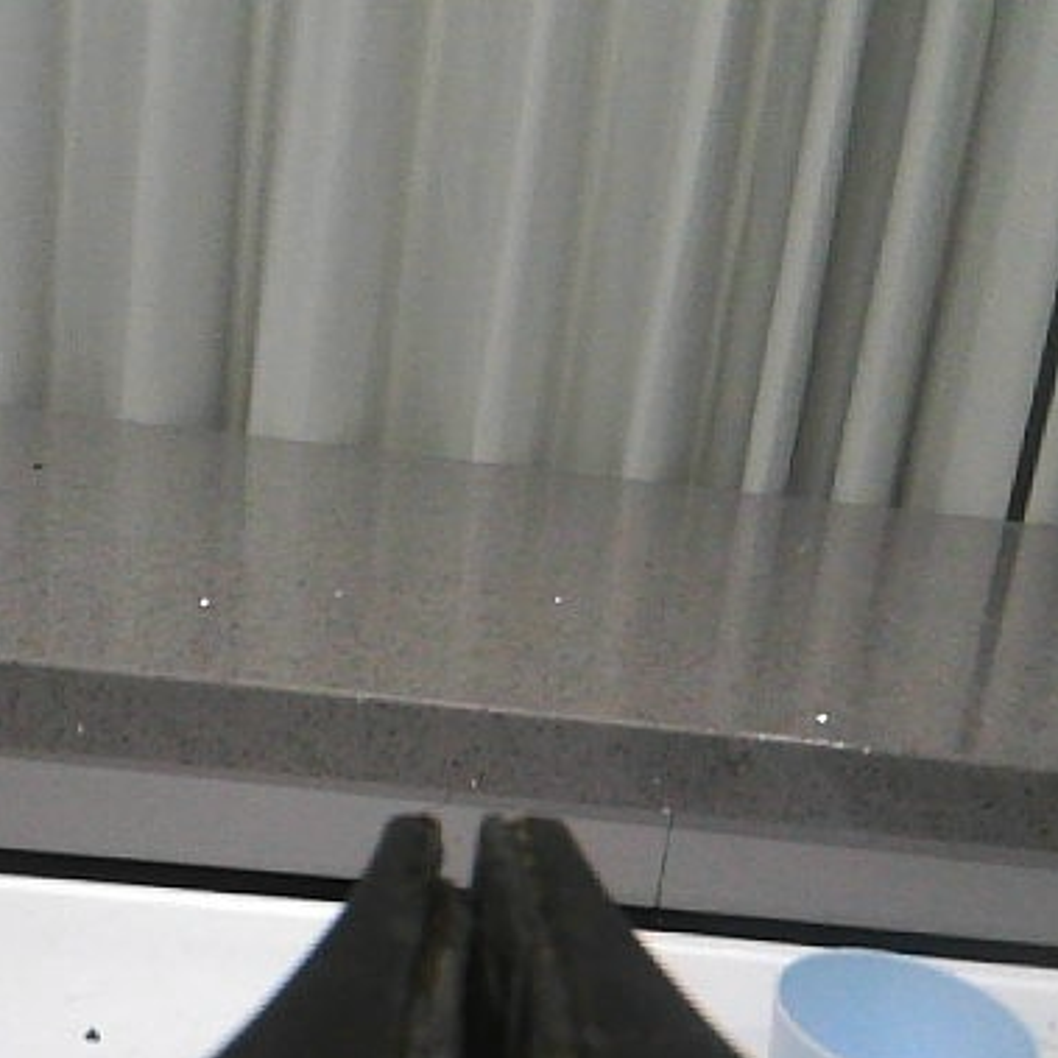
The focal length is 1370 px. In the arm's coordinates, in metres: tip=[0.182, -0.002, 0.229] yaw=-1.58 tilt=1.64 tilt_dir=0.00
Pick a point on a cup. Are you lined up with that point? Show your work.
Cup: at (889, 1048)
Going straight down, the gripper lands: below the picture
Offset right in the picture ≈ 0.149 m
Offset up in the picture ≈ 0.277 m
Picture right, in the arm's axes = (cos(yaw), sin(yaw)) = (cos(-1.58), sin(-1.58)) = (-0.009, -1.000)
Picture up, in the arm's axes = (-sin(yaw), cos(yaw)) = (1.000, -0.009)
Move = offset right × picture right + offset up × picture up = 0.149 × (-0.009, -1.000) + 0.277 × (1.000, -0.009) = (0.276, -0.151) m
Target = tip + move = (0.182, -0.002) + (0.276, -0.151) = (0.458, -0.153) m
Distance to move = √(0.276² + (-0.151)²) = 0.315 m
Lined up (within 0.02 m)? 0.315 ≥ 0.02, so no
